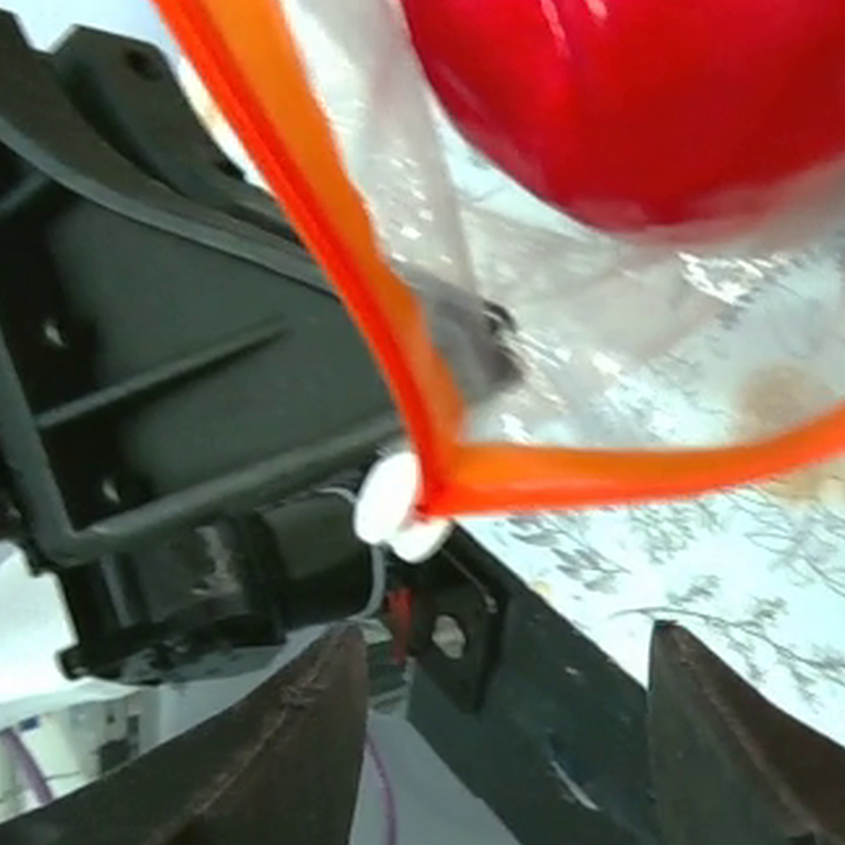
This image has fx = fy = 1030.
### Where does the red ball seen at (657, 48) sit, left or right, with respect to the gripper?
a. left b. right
b

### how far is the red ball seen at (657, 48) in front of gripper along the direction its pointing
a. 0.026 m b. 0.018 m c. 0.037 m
c

